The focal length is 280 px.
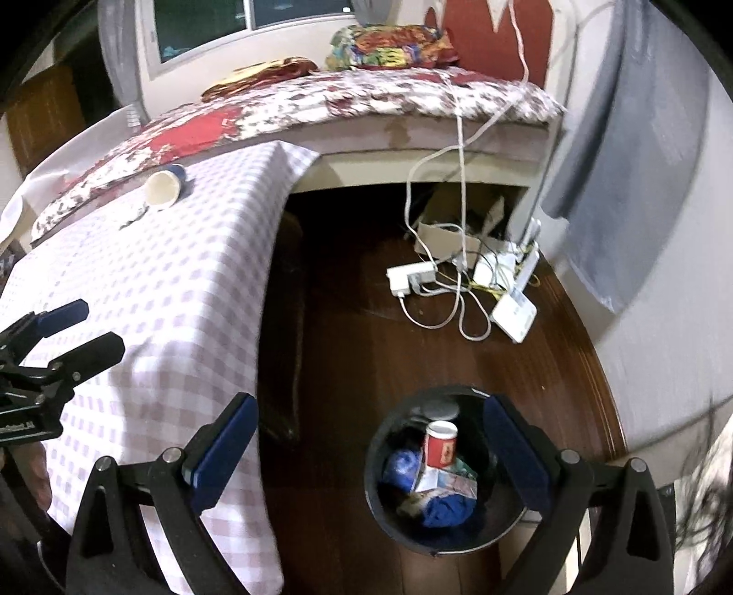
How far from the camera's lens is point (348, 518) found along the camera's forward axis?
462 millimetres

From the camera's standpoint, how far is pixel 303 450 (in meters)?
0.550

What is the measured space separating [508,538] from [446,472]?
192mm

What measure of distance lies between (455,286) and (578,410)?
1.640 feet

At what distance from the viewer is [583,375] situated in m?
0.587

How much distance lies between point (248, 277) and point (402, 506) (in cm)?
43.8

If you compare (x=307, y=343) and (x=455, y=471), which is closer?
(x=455, y=471)

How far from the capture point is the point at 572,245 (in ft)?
1.399

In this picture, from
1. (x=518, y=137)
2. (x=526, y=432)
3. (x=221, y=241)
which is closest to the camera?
(x=526, y=432)

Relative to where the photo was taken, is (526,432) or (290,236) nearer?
(526,432)

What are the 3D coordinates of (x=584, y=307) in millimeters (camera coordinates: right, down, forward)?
(586, -21, 604)

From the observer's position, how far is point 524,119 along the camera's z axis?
48.5 centimetres

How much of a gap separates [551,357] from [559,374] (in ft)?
0.174

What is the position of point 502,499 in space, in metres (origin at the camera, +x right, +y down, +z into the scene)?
(0.211, 0.293, 0.339)

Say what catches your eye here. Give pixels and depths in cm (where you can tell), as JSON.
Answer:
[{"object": "blue cup", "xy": [401, 465], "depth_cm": 39.6}, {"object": "blue cloth", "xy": [447, 511], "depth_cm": 35.9}, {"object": "power strip", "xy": [412, 277], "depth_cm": 75.8}, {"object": "grey curtain", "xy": [619, 183]}, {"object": "black trash bin", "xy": [372, 499], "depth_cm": 29.1}, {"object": "white router", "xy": [516, 316], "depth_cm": 68.3}]

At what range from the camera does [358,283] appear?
32.08 inches

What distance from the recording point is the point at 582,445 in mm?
499

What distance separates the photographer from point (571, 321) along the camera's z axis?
652 mm
